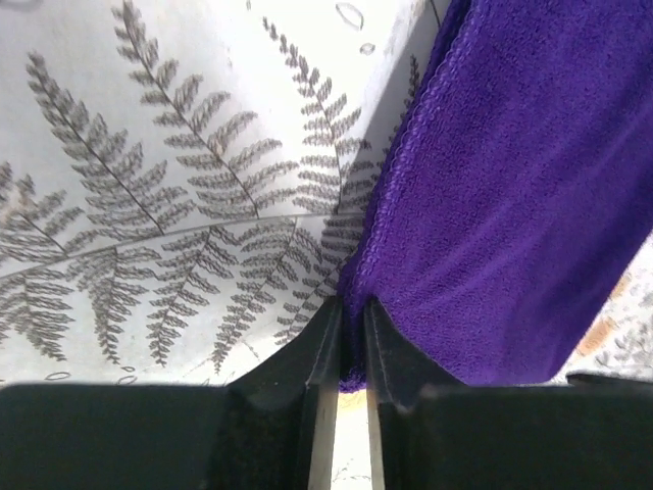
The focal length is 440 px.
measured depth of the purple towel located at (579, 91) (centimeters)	15.1
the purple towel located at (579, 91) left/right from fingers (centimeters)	7.8 to the right
